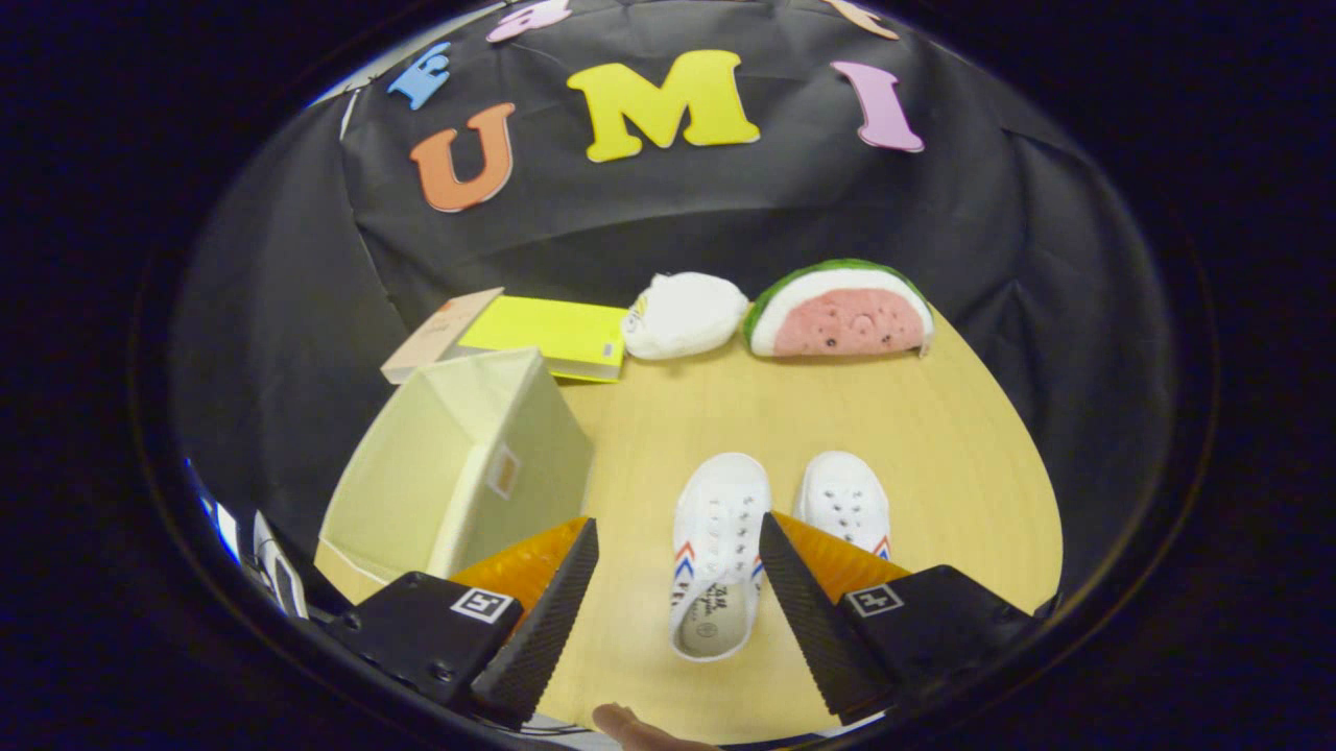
If the yellow book were stacked directly on top of the white shoe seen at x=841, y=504, which way would the yellow book have to shift sideways in the image: left or right?
Options: left | right
Answer: right
Suppose the white shoe and the yellow book trade spots. Would the white shoe then be the one farther right in the image?
Options: no | yes
Answer: no
Suppose the cream fabric storage box seen at x=466, y=473 moved straight down the image without any sideways drift. Would it end up in the right half of the frame?
Options: yes | no
Answer: no
If the camera's view of one object were obstructed by the other after lining them up, which would be getting obstructed, the white plush toy or the white shoe?
Options: the white shoe | the white plush toy
Answer: the white plush toy
If depth keying removed only the more distant of the white shoe and the white plush toy, would the white plush toy stay in the picture?
Options: yes | no
Answer: no
Moving your eyes upward from the bottom of the picture, which do you hit first: the yellow book or the white shoe?
Options: the white shoe | the yellow book
Answer: the white shoe
